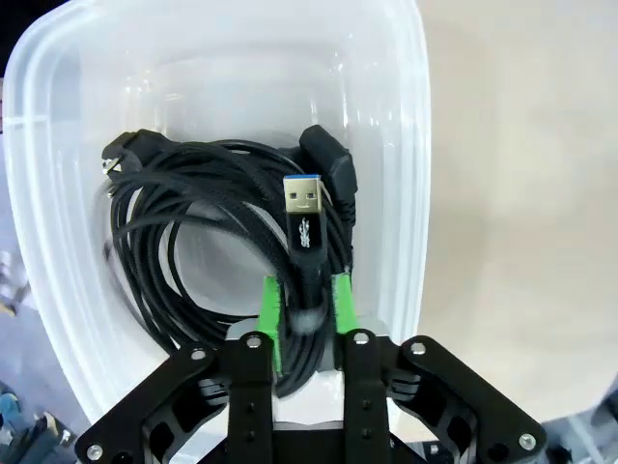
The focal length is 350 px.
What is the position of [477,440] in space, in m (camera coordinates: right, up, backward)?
(0.042, -0.050, -0.069)

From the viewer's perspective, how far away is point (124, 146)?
0.192 m

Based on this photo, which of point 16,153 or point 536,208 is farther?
point 536,208

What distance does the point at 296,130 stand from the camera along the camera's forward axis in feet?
0.752

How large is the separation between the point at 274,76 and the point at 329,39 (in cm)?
4.7

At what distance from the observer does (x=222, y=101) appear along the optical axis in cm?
22.3

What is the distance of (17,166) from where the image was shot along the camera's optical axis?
142 mm

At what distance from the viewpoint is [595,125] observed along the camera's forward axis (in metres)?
0.216

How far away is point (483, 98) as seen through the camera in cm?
22.0

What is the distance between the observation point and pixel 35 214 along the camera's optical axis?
159 millimetres

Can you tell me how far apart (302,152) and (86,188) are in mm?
148

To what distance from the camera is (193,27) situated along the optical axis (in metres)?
0.176

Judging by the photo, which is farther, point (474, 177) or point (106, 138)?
point (474, 177)

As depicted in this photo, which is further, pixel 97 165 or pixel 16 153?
pixel 97 165

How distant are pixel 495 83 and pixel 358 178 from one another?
129 mm

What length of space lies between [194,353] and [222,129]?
0.560 ft

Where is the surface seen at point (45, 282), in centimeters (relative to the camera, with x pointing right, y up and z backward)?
(-16.0, -2.7, -16.9)
